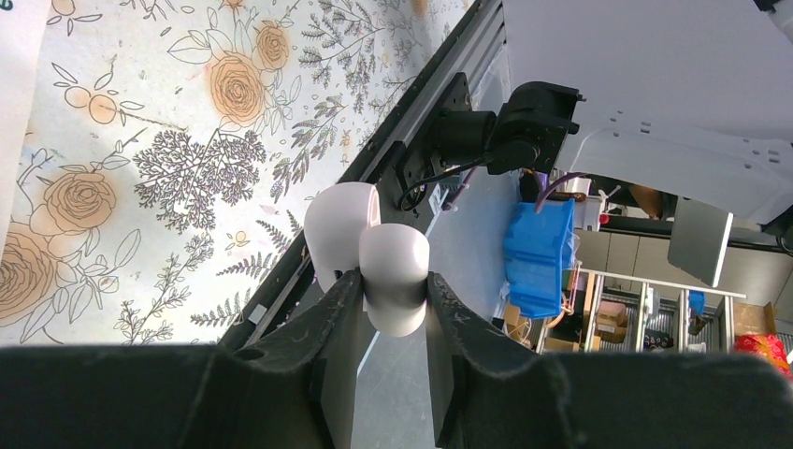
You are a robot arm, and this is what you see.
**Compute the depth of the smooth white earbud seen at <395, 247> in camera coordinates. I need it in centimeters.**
about 12.6 cm

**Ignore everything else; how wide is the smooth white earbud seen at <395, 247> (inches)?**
about 0.8 in

